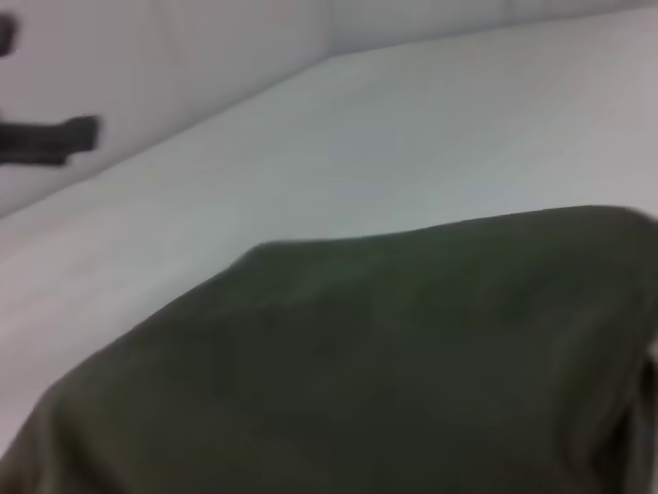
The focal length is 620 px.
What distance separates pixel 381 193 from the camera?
1.768ft

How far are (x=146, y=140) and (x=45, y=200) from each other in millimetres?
198

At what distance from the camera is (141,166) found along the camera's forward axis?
903 millimetres

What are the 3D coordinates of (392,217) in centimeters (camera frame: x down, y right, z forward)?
(-2.5, 4.5, 48.6)

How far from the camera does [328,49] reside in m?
1.289

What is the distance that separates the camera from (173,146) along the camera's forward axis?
0.967 metres

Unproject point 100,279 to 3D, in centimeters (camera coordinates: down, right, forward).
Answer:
(2.6, -20.2, 54.0)

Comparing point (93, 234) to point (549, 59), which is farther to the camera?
point (549, 59)

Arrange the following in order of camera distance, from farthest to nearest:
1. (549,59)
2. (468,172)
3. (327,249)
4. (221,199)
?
(549,59)
(221,199)
(468,172)
(327,249)

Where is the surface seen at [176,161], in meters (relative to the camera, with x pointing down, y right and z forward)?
(-0.124, -0.223, 0.876)

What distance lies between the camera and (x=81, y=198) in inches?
32.64

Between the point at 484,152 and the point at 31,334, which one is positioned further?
the point at 484,152

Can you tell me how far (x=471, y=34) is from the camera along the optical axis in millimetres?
1078

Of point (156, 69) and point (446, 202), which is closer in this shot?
point (446, 202)

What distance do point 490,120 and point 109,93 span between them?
60.5 cm

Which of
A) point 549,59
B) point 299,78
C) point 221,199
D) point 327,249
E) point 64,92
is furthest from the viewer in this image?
point 299,78

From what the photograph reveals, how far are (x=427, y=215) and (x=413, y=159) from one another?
143 mm

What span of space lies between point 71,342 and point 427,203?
28.3 centimetres

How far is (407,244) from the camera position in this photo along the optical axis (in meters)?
0.425

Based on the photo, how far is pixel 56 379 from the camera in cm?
40.0

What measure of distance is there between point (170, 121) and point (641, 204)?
820 mm

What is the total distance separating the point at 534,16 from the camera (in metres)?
1.009

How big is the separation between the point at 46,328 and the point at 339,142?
383mm
